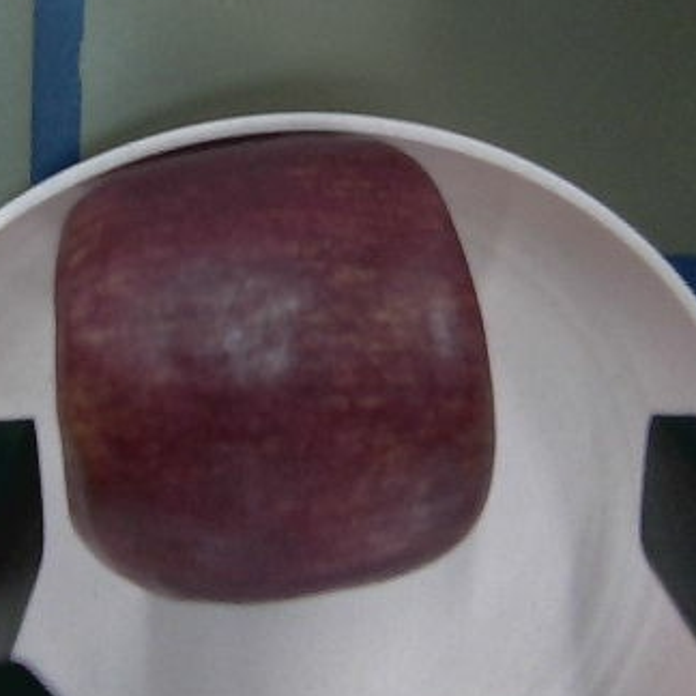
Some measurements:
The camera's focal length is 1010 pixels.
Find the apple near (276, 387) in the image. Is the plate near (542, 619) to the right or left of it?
right
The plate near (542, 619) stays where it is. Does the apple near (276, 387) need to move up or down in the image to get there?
down
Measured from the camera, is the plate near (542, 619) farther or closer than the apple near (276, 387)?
farther
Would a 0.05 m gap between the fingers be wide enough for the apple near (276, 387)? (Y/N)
N
